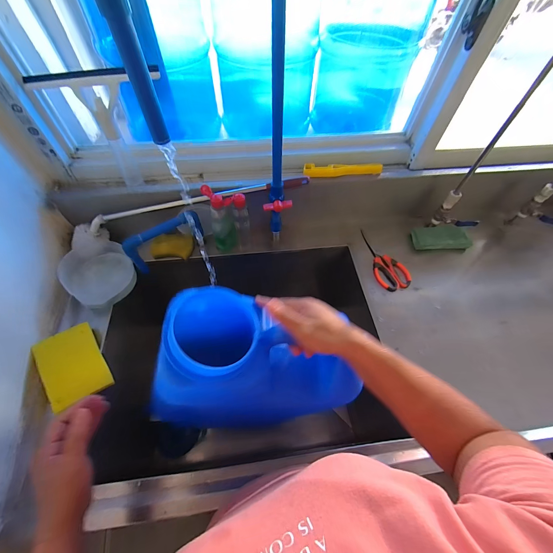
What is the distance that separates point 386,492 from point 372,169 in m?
0.65

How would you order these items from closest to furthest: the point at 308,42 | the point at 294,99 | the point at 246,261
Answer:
the point at 308,42 < the point at 294,99 < the point at 246,261

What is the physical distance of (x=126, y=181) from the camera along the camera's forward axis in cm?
62.3

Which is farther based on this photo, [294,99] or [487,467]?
[294,99]

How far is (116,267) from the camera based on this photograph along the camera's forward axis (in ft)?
2.10

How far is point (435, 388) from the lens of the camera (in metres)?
0.32

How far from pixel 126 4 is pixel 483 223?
1014 millimetres

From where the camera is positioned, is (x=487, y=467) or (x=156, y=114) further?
(x=156, y=114)

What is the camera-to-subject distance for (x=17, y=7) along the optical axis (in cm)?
53.2

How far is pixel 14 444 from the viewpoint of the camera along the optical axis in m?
0.44

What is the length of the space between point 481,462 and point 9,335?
705mm

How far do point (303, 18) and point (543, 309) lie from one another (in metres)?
0.97

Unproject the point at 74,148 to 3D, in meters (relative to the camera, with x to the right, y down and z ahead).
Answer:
(-0.489, -0.310, 0.634)

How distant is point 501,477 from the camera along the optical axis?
0.717ft

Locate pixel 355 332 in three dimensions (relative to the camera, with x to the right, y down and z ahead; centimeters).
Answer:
(10.3, 7.3, 34.3)

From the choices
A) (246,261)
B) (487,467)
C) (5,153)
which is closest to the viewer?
(487,467)

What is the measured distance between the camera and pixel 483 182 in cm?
80.9

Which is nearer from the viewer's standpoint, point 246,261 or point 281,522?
point 281,522

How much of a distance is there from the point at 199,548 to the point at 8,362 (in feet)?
1.54

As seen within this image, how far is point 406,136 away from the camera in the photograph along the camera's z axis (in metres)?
0.72

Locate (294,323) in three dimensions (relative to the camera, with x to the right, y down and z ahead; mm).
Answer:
(22, 60, 331)

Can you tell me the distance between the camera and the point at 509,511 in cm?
17.4

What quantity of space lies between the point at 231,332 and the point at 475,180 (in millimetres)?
903
